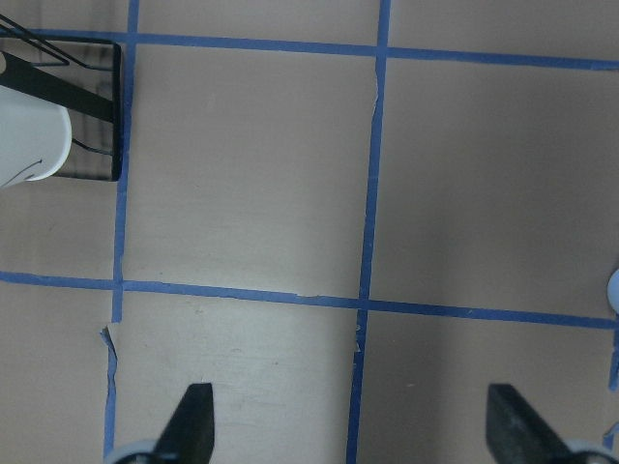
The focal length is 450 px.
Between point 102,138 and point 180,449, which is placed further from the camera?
point 102,138

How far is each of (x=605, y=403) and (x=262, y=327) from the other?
1.097 feet

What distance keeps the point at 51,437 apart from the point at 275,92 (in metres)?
0.409

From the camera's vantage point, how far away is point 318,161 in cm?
42.7

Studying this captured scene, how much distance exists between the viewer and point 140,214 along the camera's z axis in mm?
437

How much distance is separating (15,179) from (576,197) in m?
0.472

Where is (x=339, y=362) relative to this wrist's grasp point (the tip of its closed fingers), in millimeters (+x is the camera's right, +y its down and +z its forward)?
(14, 66, 273)

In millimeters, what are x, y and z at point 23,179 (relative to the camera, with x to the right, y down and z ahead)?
(-218, -41, 339)

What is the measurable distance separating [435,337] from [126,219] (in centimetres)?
32.0

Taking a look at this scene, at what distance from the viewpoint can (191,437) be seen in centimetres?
11.9

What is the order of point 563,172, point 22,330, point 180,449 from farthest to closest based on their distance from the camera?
1. point 22,330
2. point 563,172
3. point 180,449

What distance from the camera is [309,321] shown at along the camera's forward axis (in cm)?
43.3

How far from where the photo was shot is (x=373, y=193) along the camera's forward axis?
16.78 inches

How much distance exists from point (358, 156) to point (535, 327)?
23.3 centimetres

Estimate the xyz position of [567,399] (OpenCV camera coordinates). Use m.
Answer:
(0.242, 0.158, 0.425)

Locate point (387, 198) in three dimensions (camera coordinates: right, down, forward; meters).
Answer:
(0.071, -0.033, 0.426)

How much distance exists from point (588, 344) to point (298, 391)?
279 millimetres

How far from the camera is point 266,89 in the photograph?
427mm

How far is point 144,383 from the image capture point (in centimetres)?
44.2

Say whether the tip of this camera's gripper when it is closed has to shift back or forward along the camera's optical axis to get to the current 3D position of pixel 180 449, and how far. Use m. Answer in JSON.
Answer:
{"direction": "back", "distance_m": 0.050}

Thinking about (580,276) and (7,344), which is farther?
(7,344)

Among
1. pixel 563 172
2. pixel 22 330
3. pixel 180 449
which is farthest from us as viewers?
pixel 22 330

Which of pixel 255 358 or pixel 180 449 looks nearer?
pixel 180 449

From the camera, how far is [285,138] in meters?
0.428

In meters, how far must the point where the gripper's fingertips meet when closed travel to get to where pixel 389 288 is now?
0.275

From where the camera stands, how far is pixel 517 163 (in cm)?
41.9

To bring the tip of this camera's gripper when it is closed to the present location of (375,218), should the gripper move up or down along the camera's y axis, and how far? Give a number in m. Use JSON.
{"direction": "up", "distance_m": 0.072}
